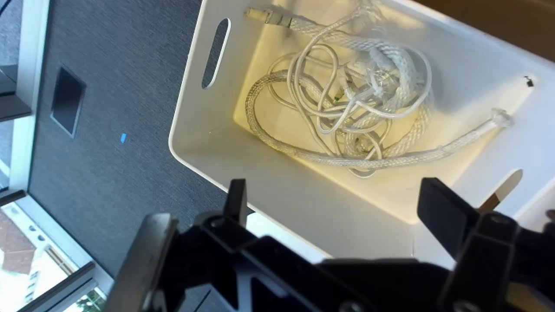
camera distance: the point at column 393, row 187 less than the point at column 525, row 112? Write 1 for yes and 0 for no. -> 0
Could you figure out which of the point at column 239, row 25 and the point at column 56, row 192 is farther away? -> the point at column 56, row 192
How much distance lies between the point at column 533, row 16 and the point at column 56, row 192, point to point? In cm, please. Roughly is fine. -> 289 centimetres
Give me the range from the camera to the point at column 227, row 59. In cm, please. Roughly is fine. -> 45 centimetres
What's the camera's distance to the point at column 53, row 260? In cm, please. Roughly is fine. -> 248 centimetres
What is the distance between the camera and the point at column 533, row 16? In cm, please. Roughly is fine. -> 35 centimetres
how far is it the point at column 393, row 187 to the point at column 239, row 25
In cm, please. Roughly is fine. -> 33 centimetres
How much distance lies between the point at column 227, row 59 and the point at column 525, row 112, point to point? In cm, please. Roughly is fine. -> 38 centimetres
